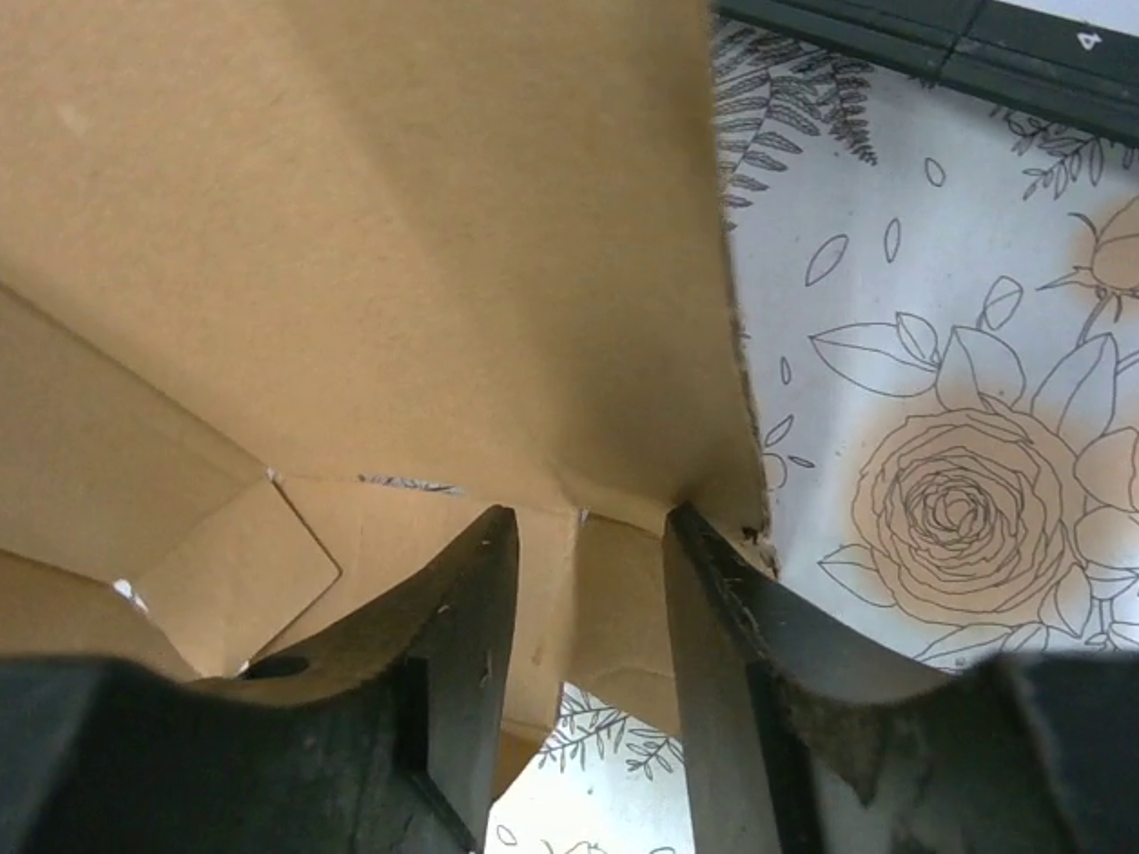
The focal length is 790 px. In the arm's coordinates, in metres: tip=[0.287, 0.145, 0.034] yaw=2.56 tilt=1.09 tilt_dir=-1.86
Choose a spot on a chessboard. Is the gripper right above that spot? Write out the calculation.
Chessboard: pixel (1069, 51)
Going straight down, the gripper lands at: (624, 524)
Offset right in the image ≈ 0.086 m
Offset up in the image ≈ 0.075 m
Image right, in the arm's axes = (cos(yaw), sin(yaw)) = (cos(2.56), sin(2.56)) = (-0.836, 0.549)
Image up, in the arm's axes = (-sin(yaw), cos(yaw)) = (-0.549, -0.836)
Move = offset right * image right + offset up * image up = 0.086 * (-0.836, 0.549) + 0.075 * (-0.549, -0.836) = (-0.113, -0.015) m
Target = tip + move = (0.287, 0.145) + (-0.113, -0.015) = (0.174, 0.130) m
Length of the move = sqrt((-0.113)^2 + (-0.015)^2) = 0.114 m
Lined up (within 0.02 m)? 0.114 >= 0.02, so no
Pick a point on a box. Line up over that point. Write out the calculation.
Box: pixel (272, 242)
Going straight down, the gripper lands at: (624, 524)
Offset right in the image ≈ -0.019 m
Offset up in the image ≈ 0.039 m
Image right, in the arm's axes = (cos(yaw), sin(yaw)) = (cos(2.56), sin(2.56)) = (-0.836, 0.549)
Image up, in the arm's axes = (-sin(yaw), cos(yaw)) = (-0.549, -0.836)
Move = offset right * image right + offset up * image up = -0.019 * (-0.836, 0.549) + 0.039 * (-0.549, -0.836) = (-0.006, -0.043) m
Target = tip + move = (0.287, 0.145) + (-0.006, -0.043) = (0.281, 0.102) m
Length of the move = sqrt((-0.006)^2 + (-0.043)^2) = 0.043 m
Lined up before the move (within 0.02 m)? 0.043 >= 0.02, so no
